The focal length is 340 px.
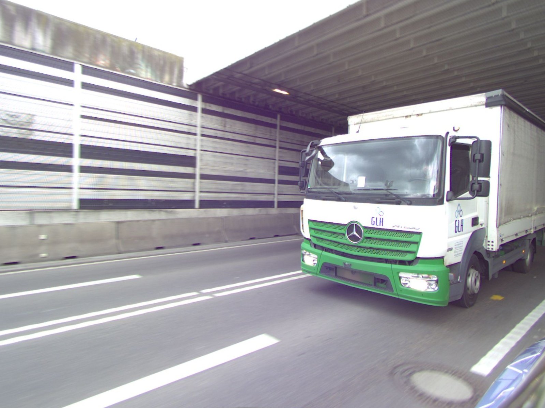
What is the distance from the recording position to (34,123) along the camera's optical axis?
332 inches

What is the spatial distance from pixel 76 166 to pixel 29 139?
131 cm

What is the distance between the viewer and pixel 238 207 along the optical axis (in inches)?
525

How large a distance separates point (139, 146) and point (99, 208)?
222cm

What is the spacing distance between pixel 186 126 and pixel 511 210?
940 centimetres

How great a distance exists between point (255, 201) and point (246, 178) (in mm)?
1036

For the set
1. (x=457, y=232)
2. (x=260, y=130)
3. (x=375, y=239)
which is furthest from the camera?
(x=260, y=130)

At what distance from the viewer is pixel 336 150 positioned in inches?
238

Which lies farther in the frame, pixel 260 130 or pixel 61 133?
pixel 260 130

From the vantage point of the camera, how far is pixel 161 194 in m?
11.1

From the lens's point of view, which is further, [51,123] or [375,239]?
[51,123]

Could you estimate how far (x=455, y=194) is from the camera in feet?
17.1

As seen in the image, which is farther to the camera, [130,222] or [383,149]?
[130,222]

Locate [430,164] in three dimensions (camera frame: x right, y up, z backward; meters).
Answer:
(2.37, 0.57, -5.29)

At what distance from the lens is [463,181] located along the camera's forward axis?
17.0 feet

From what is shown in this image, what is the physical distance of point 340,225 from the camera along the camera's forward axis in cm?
524

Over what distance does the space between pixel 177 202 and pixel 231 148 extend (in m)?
3.04

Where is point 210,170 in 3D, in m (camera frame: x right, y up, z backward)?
(-2.30, 1.19, -12.35)

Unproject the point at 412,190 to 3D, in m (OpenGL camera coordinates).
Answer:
(1.80, 0.17, -4.55)

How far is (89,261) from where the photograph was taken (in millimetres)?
7577

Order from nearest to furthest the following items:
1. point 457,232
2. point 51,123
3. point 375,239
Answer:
1. point 457,232
2. point 375,239
3. point 51,123

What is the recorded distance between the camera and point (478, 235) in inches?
196

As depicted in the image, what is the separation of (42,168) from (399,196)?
8.82m
